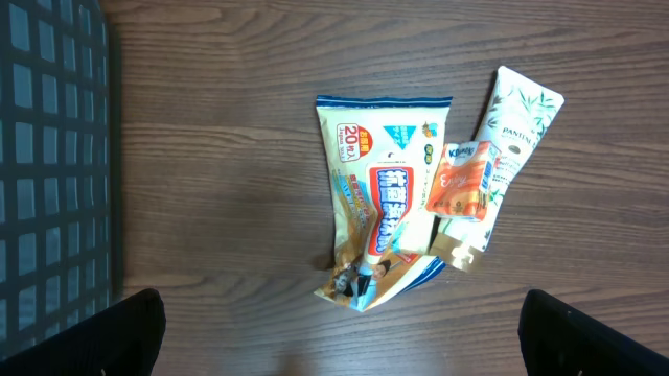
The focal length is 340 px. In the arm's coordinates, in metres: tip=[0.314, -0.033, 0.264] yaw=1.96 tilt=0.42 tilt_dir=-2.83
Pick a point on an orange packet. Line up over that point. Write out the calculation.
Orange packet: pixel (458, 198)
Where the gripper would land: (325, 211)
Error right in the image ≈ 0.128 m
Error up in the image ≈ 0.018 m
Image right, in the arm's axes = (cos(yaw), sin(yaw)) = (cos(1.96), sin(1.96)) = (-0.379, 0.925)
Image up, in the arm's axes = (-sin(yaw), cos(yaw)) = (-0.925, -0.379)
Move = error right · image right + error up · image up = 0.128 · (-0.379, 0.925) + 0.018 · (-0.925, -0.379) = (-0.065, 0.112) m
Target = tip + move = (0.314, -0.033) + (-0.065, 0.112) = (0.249, 0.079) m
Distance to move = √((-0.065)² + 0.112²) = 0.129 m
Lined up to begin with (within 0.02 m)? 0.129 ≥ 0.02, so no
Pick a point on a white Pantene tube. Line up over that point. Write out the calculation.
White Pantene tube: pixel (524, 106)
Where the gripper would land: (325, 211)
Error right in the image ≈ 0.199 m
Error up in the image ≈ 0.112 m
Image right, in the arm's axes = (cos(yaw), sin(yaw)) = (cos(1.96), sin(1.96)) = (-0.379, 0.925)
Image up, in the arm's axes = (-sin(yaw), cos(yaw)) = (-0.925, -0.379)
Move = error right · image right + error up · image up = 0.199 · (-0.379, 0.925) + 0.112 · (-0.925, -0.379) = (-0.179, 0.142) m
Target = tip + move = (0.314, -0.033) + (-0.179, 0.142) = (0.135, 0.109) m
Distance to move = √((-0.179)² + 0.142²) = 0.228 m
Lined up to begin with (within 0.02 m)? 0.228 ≥ 0.02, so no
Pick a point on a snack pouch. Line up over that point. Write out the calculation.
Snack pouch: pixel (384, 131)
Where the gripper would land: (325, 211)
Error right in the image ≈ 0.055 m
Error up in the image ≈ 0.082 m
Image right, in the arm's axes = (cos(yaw), sin(yaw)) = (cos(1.96), sin(1.96)) = (-0.379, 0.925)
Image up, in the arm's axes = (-sin(yaw), cos(yaw)) = (-0.925, -0.379)
Move = error right · image right + error up · image up = 0.055 · (-0.379, 0.925) + 0.082 · (-0.925, -0.379) = (-0.097, 0.020) m
Target = tip + move = (0.314, -0.033) + (-0.097, 0.020) = (0.217, -0.013) m
Distance to move = √((-0.097)² + 0.020²) = 0.099 m
Lined up to begin with (within 0.02 m)? 0.099 ≥ 0.02, so no
